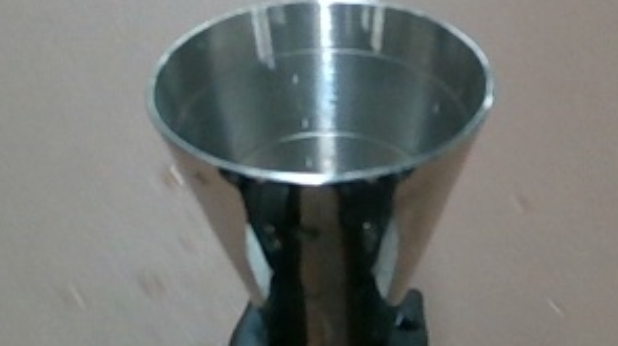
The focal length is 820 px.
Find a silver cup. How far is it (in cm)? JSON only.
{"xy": [317, 120], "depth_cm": 13.7}
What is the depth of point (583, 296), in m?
0.247
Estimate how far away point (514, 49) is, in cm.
33.3
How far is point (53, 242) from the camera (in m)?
0.243
